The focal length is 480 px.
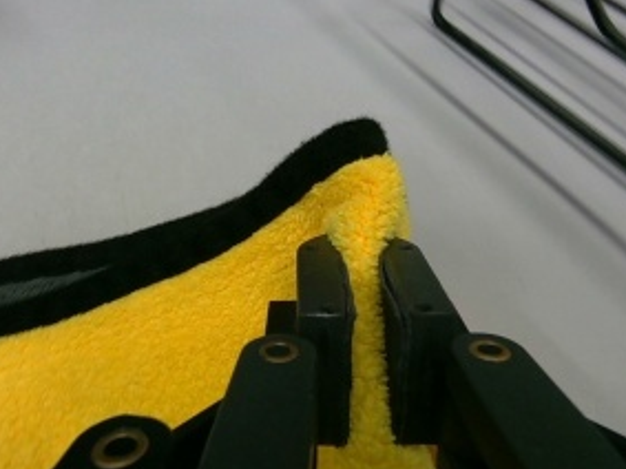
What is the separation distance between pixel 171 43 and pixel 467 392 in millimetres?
194

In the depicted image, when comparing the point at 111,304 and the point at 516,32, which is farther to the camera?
the point at 516,32

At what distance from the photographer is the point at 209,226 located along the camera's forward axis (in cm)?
14.5

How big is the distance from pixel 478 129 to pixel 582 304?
72 mm

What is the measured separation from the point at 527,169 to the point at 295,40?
0.353ft

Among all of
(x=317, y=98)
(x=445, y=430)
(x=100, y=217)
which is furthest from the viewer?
(x=317, y=98)

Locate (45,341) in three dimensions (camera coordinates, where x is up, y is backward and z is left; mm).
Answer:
(-25, -111, 62)

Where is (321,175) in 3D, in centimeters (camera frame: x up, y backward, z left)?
(2.0, -16.2, -0.3)

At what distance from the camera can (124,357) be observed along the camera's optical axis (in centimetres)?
10.8

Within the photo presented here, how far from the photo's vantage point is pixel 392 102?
0.606 feet

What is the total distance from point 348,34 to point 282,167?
3.04 inches

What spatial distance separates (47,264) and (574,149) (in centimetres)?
17.8

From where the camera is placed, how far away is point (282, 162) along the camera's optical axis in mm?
170

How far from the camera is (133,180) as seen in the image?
16.8 cm

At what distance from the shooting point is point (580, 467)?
0.153 feet

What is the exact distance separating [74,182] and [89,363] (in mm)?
85

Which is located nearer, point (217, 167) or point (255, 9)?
point (217, 167)

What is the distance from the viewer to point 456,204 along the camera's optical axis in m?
0.160

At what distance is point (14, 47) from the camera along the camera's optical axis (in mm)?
207

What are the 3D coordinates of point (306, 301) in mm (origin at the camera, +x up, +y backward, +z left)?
(-11, -77, 1)

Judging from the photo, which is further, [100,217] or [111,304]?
[100,217]

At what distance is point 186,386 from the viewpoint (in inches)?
3.98

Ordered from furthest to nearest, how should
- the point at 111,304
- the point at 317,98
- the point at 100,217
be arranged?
the point at 317,98 > the point at 100,217 > the point at 111,304
